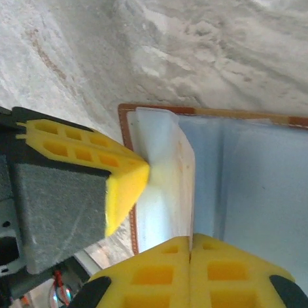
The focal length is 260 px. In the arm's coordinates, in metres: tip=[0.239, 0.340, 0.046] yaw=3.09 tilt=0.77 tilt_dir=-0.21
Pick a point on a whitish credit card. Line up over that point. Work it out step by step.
Whitish credit card: pixel (185, 180)
Where the gripper would land: (232, 216)
Error right in the picture: about -0.022 m
Error up in the picture: about 0.014 m
Picture right, in the arm's axes = (cos(yaw), sin(yaw)) = (cos(3.09), sin(3.09)) = (-0.999, 0.052)
Picture up, in the arm's axes = (-sin(yaw), cos(yaw)) = (-0.052, -0.999)
Move = error right * picture right + error up * picture up = -0.022 * (-0.999, 0.052) + 0.014 * (-0.052, -0.999) = (0.021, -0.015) m
Goal = tip + move = (0.239, 0.340) + (0.021, -0.015) = (0.260, 0.325) m
Distance to move = sqrt(0.021^2 + (-0.015)^2) = 0.026 m
Lined up before the move (within 0.02 m)? 0.026 >= 0.02, so no
